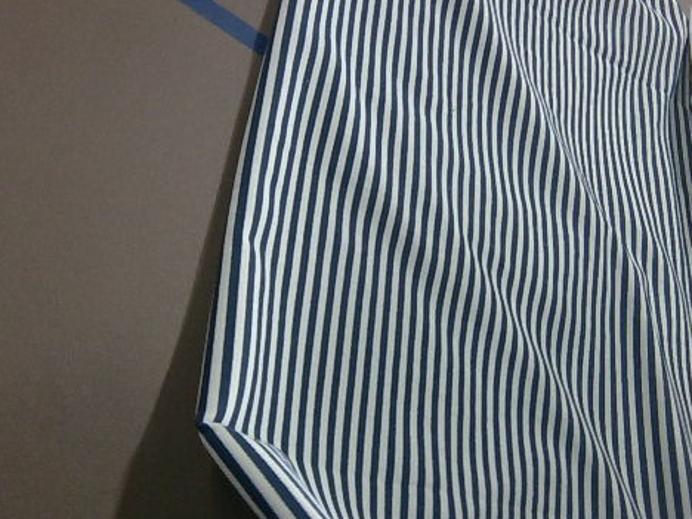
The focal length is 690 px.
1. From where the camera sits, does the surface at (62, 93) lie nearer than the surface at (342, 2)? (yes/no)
yes
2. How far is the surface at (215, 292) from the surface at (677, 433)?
22.8 centimeters
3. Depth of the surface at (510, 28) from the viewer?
36.4 centimeters
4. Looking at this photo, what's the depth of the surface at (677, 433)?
31.7 centimeters
